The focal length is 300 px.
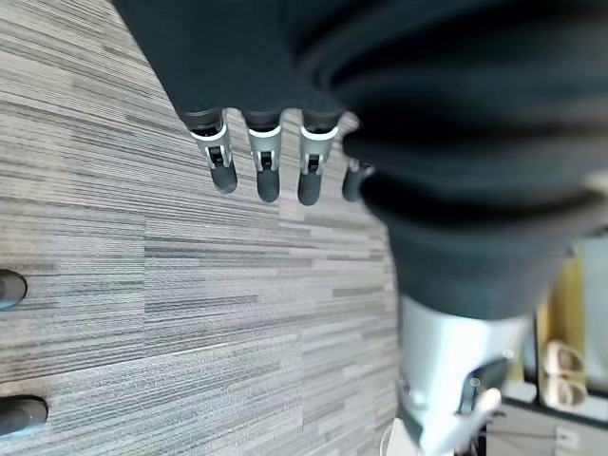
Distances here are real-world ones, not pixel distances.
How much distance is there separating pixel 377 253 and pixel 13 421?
102.5 centimetres

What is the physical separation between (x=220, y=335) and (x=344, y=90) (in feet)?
2.339

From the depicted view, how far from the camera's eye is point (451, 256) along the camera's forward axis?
7.2 cm

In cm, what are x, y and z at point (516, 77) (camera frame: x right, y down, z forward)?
(2.7, -2.2, 3.8)

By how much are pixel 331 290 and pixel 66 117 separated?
752 millimetres

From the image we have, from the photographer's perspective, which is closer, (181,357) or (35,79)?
(35,79)

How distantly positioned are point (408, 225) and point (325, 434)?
102.3 centimetres

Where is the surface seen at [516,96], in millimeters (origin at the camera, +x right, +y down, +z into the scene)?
(27, -20, 39)

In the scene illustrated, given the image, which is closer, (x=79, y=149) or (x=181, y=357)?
(x=79, y=149)

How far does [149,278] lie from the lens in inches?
23.05

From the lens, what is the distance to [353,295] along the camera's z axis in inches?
40.45

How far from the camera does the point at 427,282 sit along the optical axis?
0.062 m

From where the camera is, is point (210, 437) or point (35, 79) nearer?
point (35, 79)

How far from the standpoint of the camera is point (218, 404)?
0.682m

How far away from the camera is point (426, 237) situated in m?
0.071

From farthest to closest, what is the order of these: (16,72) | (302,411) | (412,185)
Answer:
(302,411), (16,72), (412,185)

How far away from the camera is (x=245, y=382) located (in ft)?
2.408

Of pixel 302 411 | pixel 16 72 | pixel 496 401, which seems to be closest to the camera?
pixel 496 401

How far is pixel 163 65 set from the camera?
0.067 m

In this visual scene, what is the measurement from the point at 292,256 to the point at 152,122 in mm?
458

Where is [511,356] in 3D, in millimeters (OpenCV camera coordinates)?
(72, 39, 105)

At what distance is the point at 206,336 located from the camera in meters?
0.669
